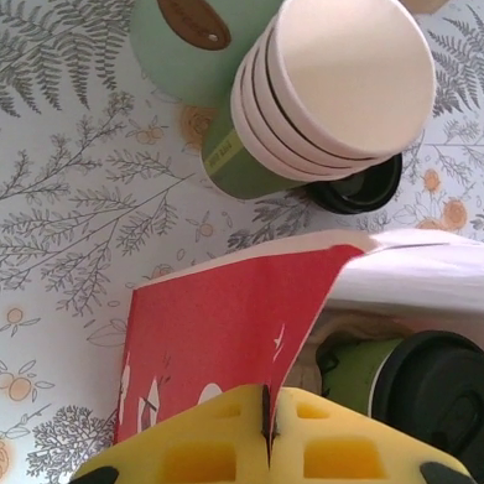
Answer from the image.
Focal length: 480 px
**Question:** Does the distance from the fingertips to the loose black lid @ (358, 185), in a straight line, come to at most 38 cm? (yes/no)
**Answer:** yes

**Question:** The red paper bag @ (218, 334) remains still. In the picture, must the loose black lid @ (358, 185) travel down or up to get to it?
**Answer:** down

**Question:** Relative position in the image: is the red paper bag @ (218, 334) right or left of the takeout coffee @ (441, 401)?
**Answer:** left

